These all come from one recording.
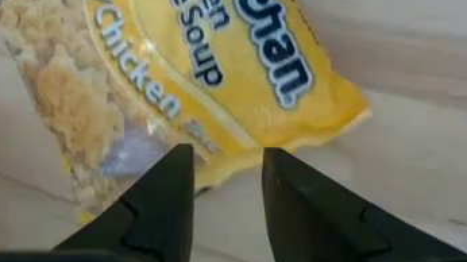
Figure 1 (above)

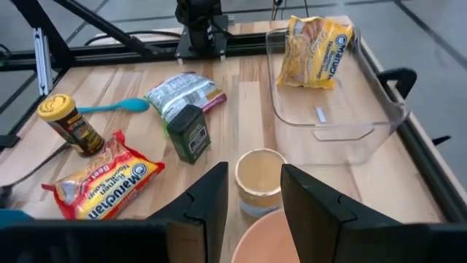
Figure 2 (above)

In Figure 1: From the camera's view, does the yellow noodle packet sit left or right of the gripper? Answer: Left
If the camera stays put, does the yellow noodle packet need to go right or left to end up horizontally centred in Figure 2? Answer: Left
